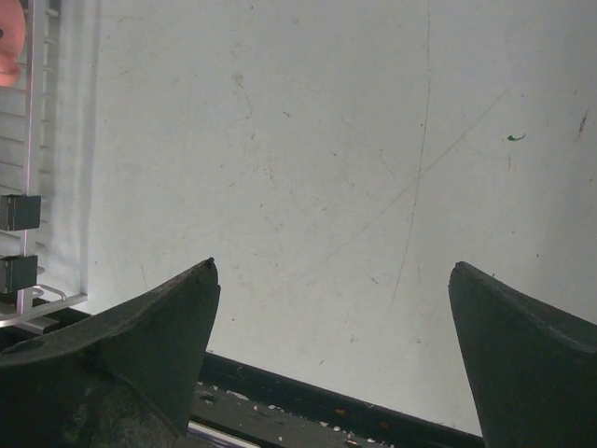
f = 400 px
> Give the 3D distance separating the spot at [251, 210] and the spot at [409, 140]. (Unit: inches) Roughly is fine.
6
> Find the depth of the spot at [409, 140]. (Unit: inches) Roughly is fine.
13
> Please tell me whether the spot at [544, 359] or the spot at [256, 223] is farther from the camera.
spot at [256, 223]
> What is the distance between the camera and the spot at [347, 399], in inches? Roughly is fine.
15
> If I'm looking through this camera, how far away is the spot at [392, 271], in inches? Roughly is fine.
13
